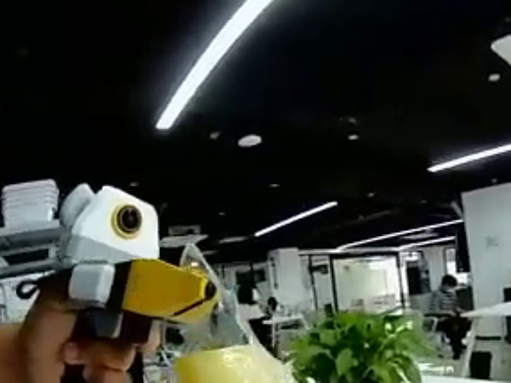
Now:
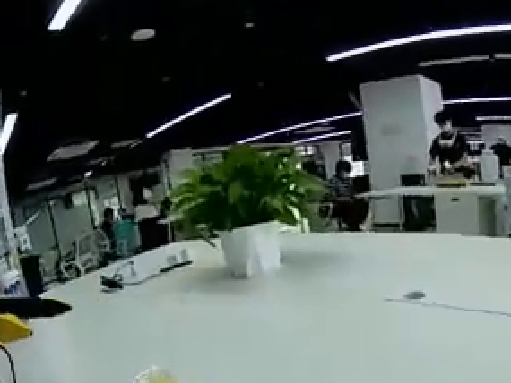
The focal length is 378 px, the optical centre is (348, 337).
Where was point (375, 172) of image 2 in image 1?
[478, 285]
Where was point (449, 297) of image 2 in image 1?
out of view
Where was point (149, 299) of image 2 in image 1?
out of view
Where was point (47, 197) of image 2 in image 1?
hidden
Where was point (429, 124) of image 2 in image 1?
out of view
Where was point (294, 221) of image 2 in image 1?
out of view
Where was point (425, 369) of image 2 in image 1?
out of view
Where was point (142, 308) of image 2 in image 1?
out of view
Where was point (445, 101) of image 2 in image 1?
out of view
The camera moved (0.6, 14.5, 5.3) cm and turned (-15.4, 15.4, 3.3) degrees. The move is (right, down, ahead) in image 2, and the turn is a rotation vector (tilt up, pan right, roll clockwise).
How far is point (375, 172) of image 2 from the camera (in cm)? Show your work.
Match in image 1: (478, 285)
Lens distortion: too large to triangulate
Depth ≈ 549.3 cm
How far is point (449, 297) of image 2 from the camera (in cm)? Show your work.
Match in image 1: out of view, so can't triangulate
Depth ≈ 62.4 cm
